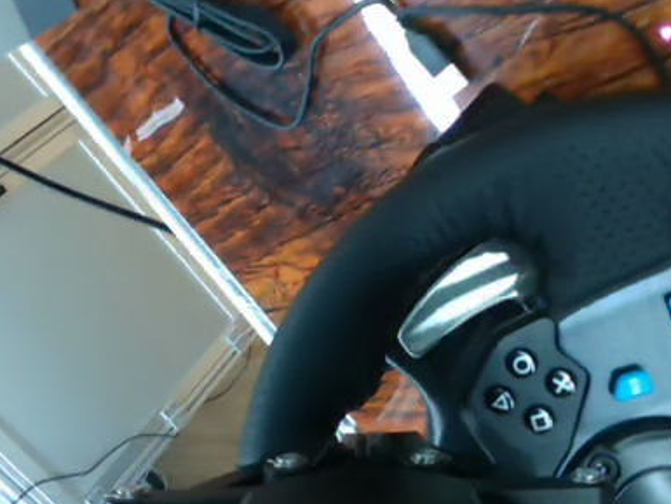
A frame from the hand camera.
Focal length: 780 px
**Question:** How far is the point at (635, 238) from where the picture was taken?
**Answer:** Roughly 23.0 centimeters.

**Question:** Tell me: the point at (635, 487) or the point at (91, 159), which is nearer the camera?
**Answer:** The point at (635, 487).

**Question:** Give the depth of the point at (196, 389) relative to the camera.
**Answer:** Roughly 218.9 centimeters.

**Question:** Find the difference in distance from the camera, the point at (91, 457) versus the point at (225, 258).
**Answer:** Roughly 132.3 centimeters.

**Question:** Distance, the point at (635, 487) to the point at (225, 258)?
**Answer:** Roughly 42.3 centimeters.

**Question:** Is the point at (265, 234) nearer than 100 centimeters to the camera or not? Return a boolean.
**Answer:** True

